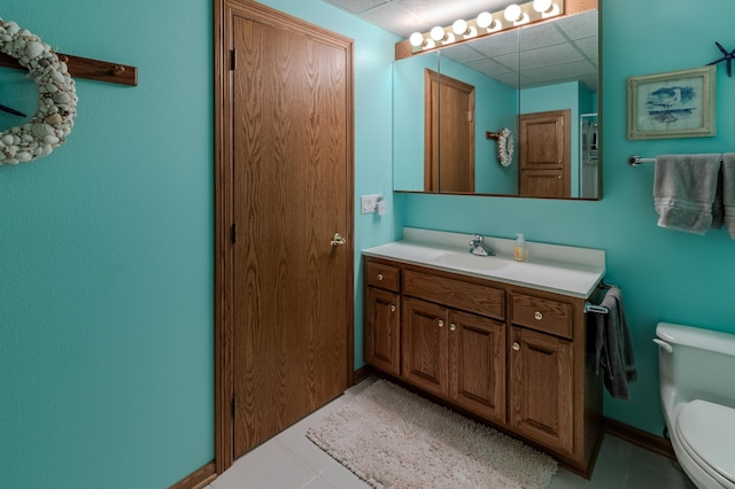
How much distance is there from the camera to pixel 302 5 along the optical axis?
2.06 metres

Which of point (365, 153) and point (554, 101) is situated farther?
point (365, 153)

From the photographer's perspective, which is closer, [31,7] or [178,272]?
[31,7]

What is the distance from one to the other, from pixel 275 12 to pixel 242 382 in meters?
1.77

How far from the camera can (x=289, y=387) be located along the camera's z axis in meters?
2.16

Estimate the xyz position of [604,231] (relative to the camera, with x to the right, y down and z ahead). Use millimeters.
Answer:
(1204, -67, 2051)

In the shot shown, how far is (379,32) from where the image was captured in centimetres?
255

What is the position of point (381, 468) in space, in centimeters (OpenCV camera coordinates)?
(7, 103, 185)

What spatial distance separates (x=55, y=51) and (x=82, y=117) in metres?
0.20

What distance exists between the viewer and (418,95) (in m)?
2.59

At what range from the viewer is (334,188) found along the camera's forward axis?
2.32 meters

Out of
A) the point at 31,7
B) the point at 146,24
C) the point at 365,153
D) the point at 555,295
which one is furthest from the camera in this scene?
the point at 365,153

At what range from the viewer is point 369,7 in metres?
2.23

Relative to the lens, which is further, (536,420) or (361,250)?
(361,250)

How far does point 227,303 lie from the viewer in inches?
72.2

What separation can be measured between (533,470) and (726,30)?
6.74 feet

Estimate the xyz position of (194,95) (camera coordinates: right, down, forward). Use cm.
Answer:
(-71, -61, 167)

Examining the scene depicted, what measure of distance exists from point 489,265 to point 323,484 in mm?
1380

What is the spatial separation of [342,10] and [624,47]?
4.76 ft

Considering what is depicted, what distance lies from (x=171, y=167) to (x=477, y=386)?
1755 mm

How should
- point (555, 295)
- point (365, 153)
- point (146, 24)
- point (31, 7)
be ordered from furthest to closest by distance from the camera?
point (365, 153) → point (555, 295) → point (146, 24) → point (31, 7)

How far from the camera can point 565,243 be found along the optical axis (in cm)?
220

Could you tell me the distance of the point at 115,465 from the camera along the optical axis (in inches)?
59.8
